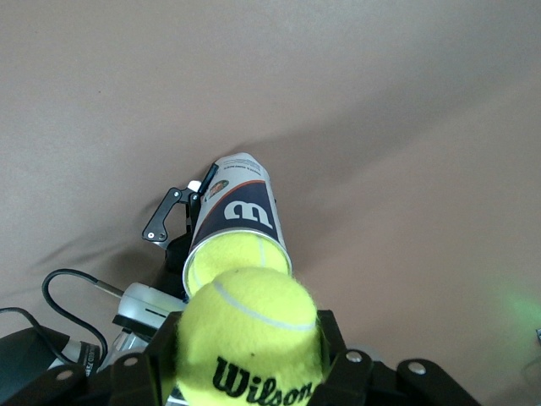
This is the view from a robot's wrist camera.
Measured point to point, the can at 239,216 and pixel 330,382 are 15 cm apart.
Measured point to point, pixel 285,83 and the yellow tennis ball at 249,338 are 32 cm apart.
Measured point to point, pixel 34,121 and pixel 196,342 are 37 cm apart.
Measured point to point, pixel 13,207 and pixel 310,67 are 40 cm apart.
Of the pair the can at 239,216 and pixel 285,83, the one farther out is pixel 285,83.
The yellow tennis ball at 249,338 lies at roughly 13 cm from the camera.
